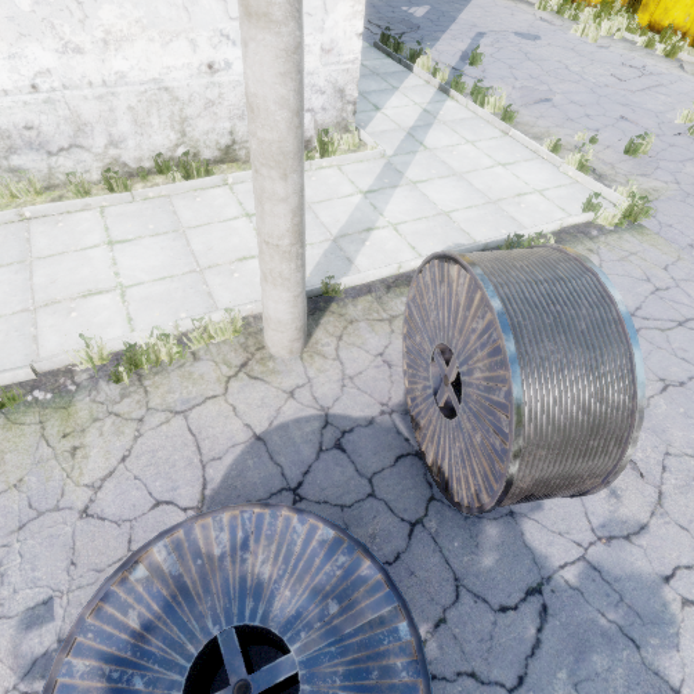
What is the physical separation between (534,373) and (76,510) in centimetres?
384

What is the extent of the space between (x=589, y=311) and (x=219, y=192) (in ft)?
20.2

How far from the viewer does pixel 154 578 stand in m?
2.67

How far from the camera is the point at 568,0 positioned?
17.9 metres

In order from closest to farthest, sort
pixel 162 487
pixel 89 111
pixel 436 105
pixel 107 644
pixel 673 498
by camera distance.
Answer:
1. pixel 107 644
2. pixel 162 487
3. pixel 673 498
4. pixel 89 111
5. pixel 436 105

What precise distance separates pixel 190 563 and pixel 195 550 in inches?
3.0

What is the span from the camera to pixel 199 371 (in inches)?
190

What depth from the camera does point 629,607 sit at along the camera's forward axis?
141 inches

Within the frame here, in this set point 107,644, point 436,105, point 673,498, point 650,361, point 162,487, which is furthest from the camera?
point 436,105

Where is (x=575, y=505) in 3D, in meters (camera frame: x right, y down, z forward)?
(2.13, 1.48, 4.14)

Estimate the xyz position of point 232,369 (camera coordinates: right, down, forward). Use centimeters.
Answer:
(-127, 26, 488)

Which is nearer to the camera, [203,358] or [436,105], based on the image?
[203,358]

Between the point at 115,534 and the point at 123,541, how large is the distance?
0.33 feet

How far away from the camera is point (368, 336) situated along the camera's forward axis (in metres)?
5.37

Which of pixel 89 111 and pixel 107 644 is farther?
pixel 89 111

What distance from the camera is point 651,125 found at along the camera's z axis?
1043 cm

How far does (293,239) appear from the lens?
3904 millimetres

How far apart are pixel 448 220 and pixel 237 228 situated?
3.33m

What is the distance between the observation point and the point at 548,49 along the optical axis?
548 inches

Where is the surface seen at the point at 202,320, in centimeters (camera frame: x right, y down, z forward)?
(-159, -29, 482)

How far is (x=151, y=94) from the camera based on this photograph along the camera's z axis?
6662 millimetres

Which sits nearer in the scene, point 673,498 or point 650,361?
point 673,498

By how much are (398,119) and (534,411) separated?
8.74m
